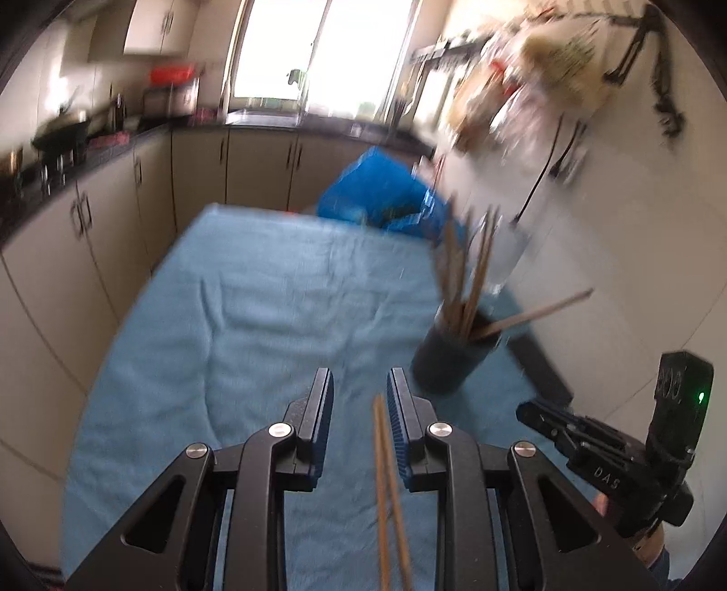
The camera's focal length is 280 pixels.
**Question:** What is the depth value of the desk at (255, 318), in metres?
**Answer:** 0.351 m.

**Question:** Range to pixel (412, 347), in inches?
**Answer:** 15.2 in.

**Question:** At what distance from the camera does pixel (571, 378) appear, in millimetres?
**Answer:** 479 mm.

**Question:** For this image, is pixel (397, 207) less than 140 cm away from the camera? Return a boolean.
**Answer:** True

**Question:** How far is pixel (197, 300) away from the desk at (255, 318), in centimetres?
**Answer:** 9.3 cm.

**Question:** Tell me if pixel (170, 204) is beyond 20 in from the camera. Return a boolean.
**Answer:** True

